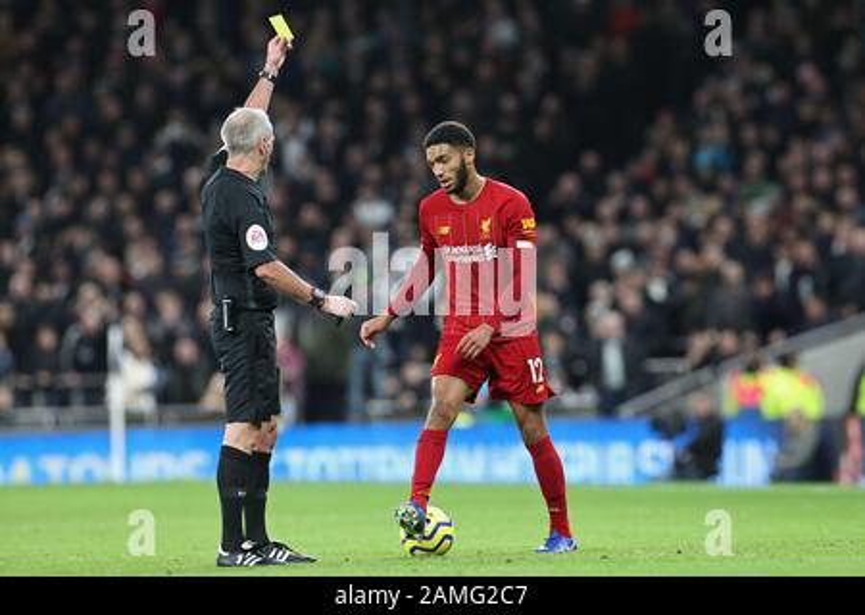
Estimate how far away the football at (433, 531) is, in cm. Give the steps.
Edge pixels: (400, 530), (455, 530)
Actual span ≈ 31.3 cm
Apparent span = 455 − 400 = 55 px
Focal length ≈ 2090 px
Distance from the camera = focal length × actual span / apparent span = 2090 × 31.3 / 55 = 1189.4 cm
